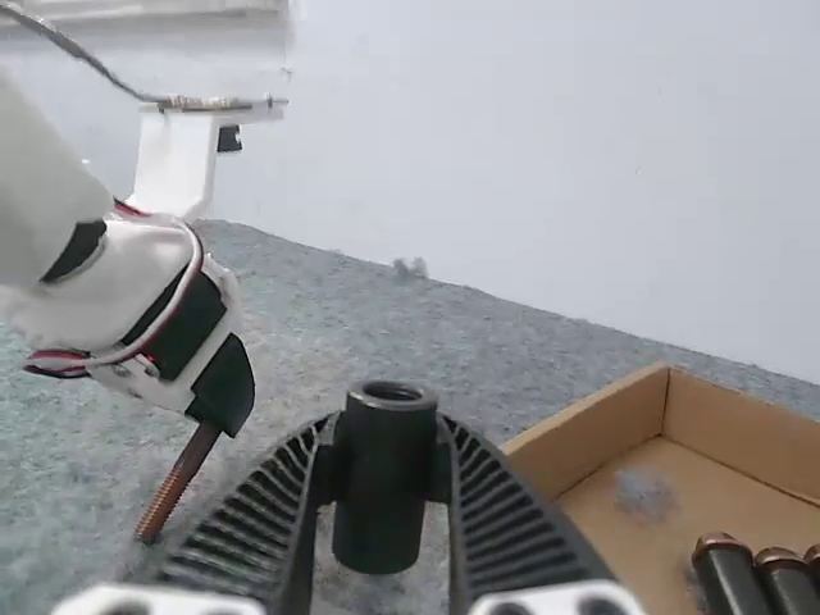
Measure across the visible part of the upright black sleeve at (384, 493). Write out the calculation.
Real size ≈ 3.9 cm
Endpoints: (382, 573), (387, 381)
Size in pixels = √((387 - 382)² + (573 - 381)²) = 192 px
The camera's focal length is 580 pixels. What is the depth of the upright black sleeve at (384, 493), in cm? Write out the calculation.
Distance from the camera = focal length · real size / size in pixels = 580 · 3.9 / 192 = 11.8 cm
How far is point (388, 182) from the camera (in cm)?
54.6
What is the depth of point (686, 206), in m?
0.40
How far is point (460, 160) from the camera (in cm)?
49.5
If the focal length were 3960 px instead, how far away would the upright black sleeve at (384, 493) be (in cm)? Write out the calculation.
Distance from the camera = focal length · real size / size in pixels = 3960 · 3.9 / 192 = 80.4 cm
